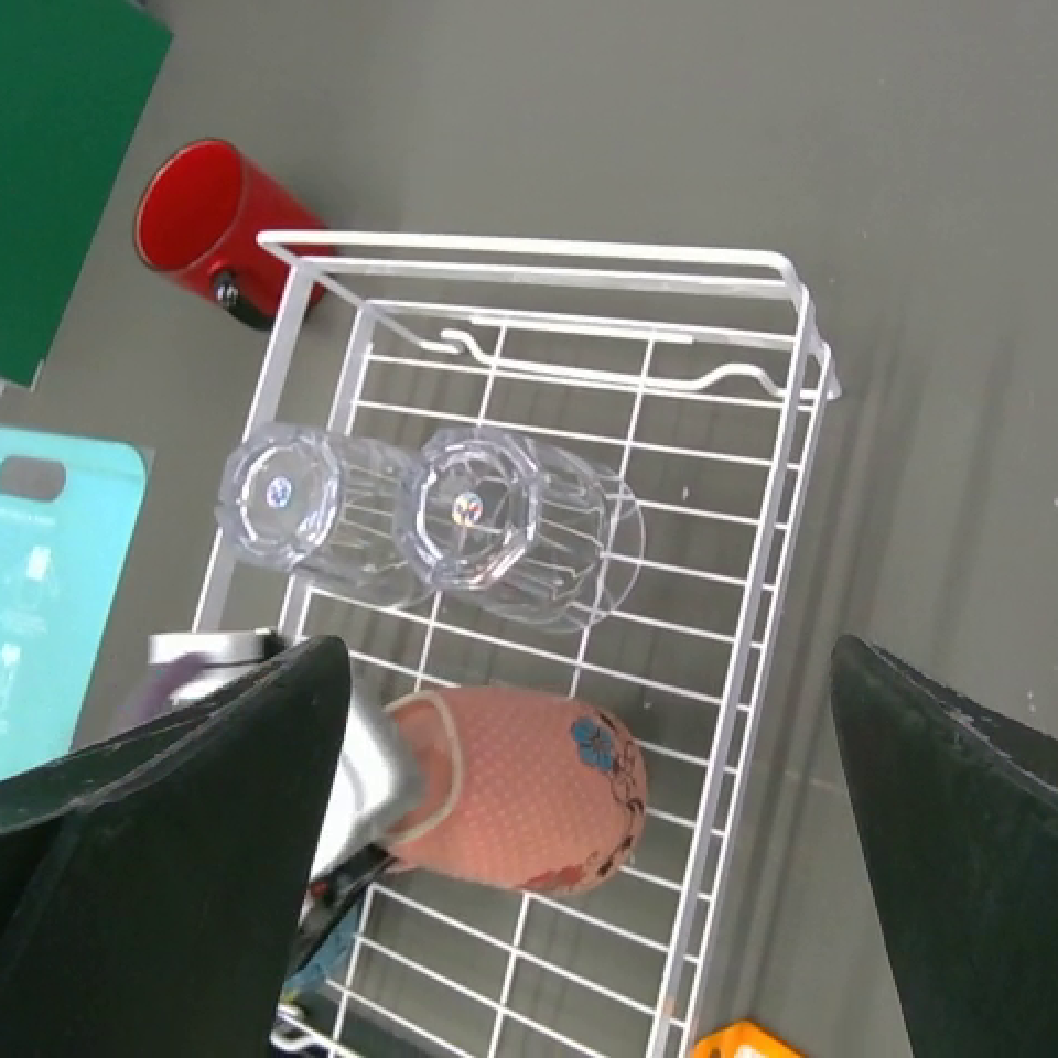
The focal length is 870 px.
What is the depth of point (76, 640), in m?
0.58
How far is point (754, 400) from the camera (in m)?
0.43
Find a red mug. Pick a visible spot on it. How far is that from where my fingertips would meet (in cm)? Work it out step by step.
Where the fingertips would meet: pixel (588, 653), depth ≈ 14.9 cm
Red mug: pixel (206, 208), depth ≈ 54.9 cm
Ahead = object depth − fingertip depth = 54.9 − 14.9 = 40.0 cm
Right of the fingertips ≈ -25.5 cm
Down from the fingertips ≈ -23.0 cm
Straight-line distance = √(ahead² + right² + down²) = √(40.0² + (-25.5)² + (-23.0)²) = 52.7 cm
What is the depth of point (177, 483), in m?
0.58
